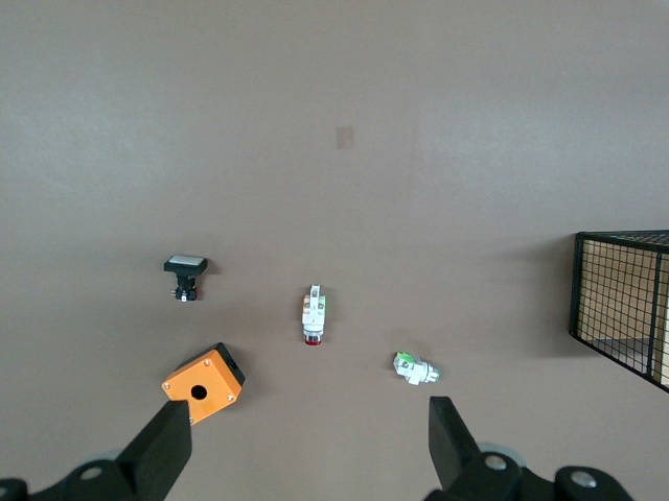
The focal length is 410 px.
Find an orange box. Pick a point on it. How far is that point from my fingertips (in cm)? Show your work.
Where the fingertips would meet: pixel (312, 407), depth ≈ 16.4 cm
Orange box: pixel (207, 380), depth ≈ 53.7 cm
Ahead = object depth - fingertip depth = 53.7 - 16.4 = 37.3 cm
Right of the fingertips ≈ -16.3 cm
Down from the fingertips ≈ 10.5 cm
Distance = √(ahead² + right² + down²) = √(37.3² + (-16.3)² + 10.5²) = 42.0 cm
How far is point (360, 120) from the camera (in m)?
0.55
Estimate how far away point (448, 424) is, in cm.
12.7
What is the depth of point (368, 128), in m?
0.55
